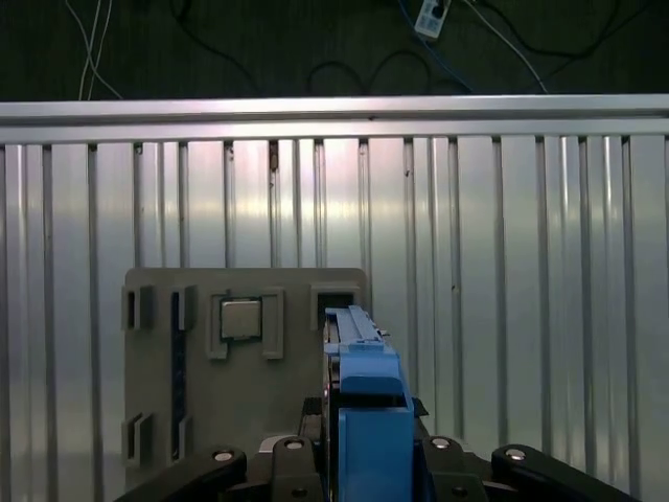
Output the position of the square metal-capped processor chip relative to the camera: x, y, z in mm, axes x right, y down, z forward.
=> [-78, 50, 348]
What translation vector, in mm, points from the camera to the disk? Axes: x right, y down, z forward.
=> [10, 40, 117]
